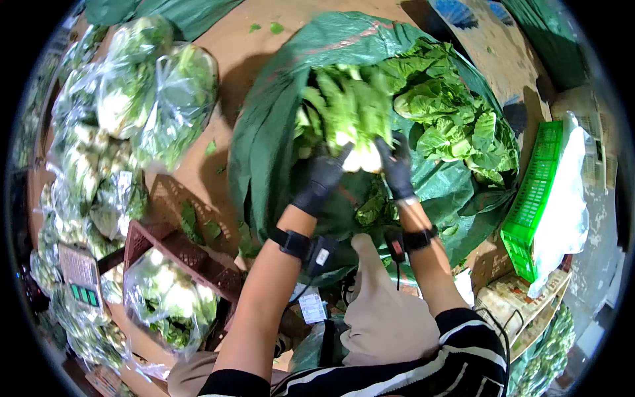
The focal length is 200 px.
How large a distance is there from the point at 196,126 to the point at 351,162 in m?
0.388

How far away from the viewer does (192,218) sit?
55.8cm

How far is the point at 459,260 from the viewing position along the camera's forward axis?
53.1 centimetres

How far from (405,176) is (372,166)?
0.066 meters

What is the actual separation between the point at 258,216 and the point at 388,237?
0.802 ft

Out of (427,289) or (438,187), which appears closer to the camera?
(427,289)

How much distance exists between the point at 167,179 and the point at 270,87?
487 millimetres

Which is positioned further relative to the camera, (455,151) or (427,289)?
(455,151)

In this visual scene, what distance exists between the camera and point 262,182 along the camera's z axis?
0.338 meters

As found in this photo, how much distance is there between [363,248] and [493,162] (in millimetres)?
520

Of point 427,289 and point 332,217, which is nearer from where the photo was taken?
point 427,289

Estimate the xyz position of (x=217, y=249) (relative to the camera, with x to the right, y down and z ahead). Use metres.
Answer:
(-0.335, 0.163, 0.587)

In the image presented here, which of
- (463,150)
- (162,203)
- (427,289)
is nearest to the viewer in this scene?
(427,289)

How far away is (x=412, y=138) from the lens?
1.788ft

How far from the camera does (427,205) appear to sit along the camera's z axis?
60.4cm

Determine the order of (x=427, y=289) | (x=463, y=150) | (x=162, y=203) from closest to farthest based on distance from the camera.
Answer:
(x=427, y=289)
(x=463, y=150)
(x=162, y=203)

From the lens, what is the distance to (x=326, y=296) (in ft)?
2.075

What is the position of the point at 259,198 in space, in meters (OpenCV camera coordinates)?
(-0.108, -0.001, 0.348)

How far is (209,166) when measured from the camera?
532 millimetres

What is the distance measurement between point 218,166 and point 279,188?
0.940ft

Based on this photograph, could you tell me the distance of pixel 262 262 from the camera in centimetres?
28.4

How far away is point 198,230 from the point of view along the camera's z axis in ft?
1.869

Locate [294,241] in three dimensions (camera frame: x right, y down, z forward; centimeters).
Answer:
(-3.9, 6.2, 29.6)
